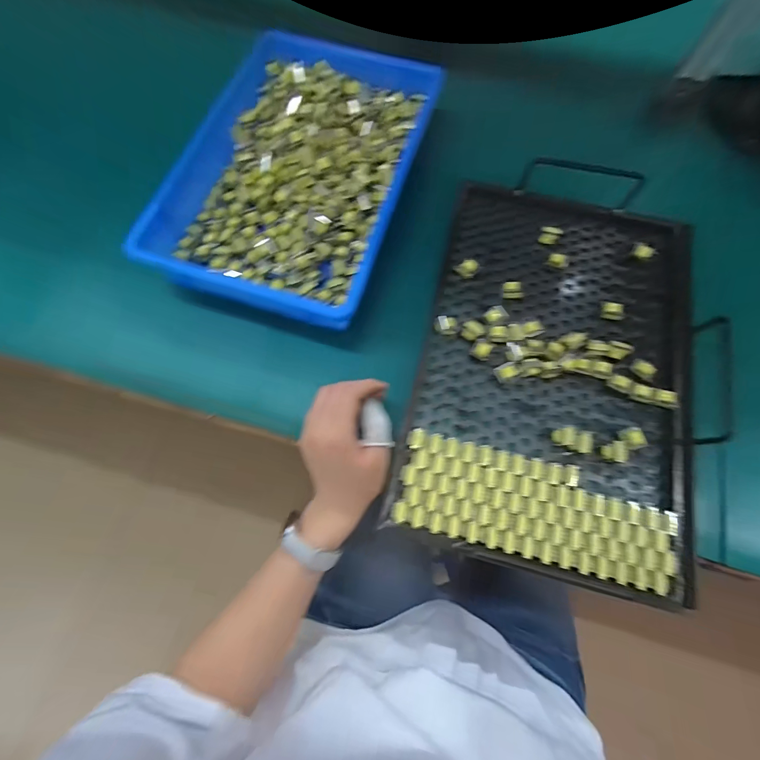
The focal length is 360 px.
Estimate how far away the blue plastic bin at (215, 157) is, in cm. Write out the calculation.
Opposite edges: (327, 42), (229, 300)
Physical size ≈ 32.7 cm
Size in pixels = √((327 − 229)² + (300 − 42)²) = 276 px
Depth = focal length × physical size / size in pixels = 360 × 32.7 / 276 = 42.7 cm
